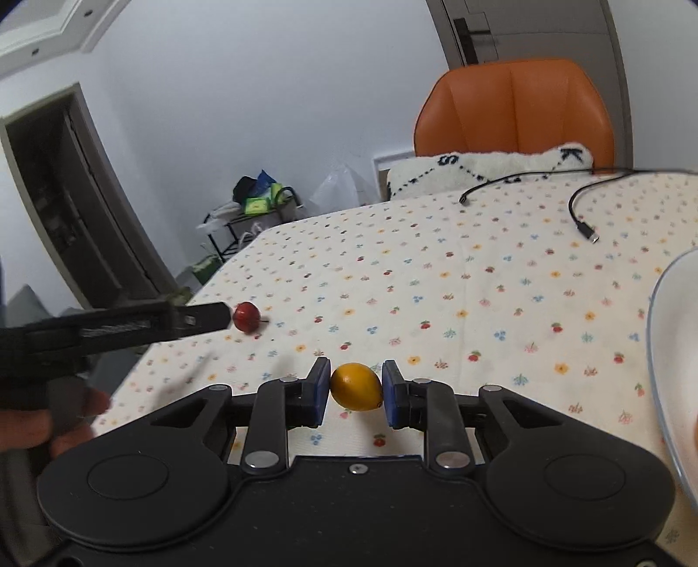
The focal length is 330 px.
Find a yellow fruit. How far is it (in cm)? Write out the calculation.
Pixel: (354, 384)
Edges: (356, 363), (356, 411)
Size in the image = 411 - 363 = 48 px
Real size: about 1.9 cm
Depth = focal length * real size / size in the image = 330 * 1.9 / 48 = 13.1 cm
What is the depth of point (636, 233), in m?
0.204
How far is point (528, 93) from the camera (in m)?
0.558
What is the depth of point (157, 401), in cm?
23.4
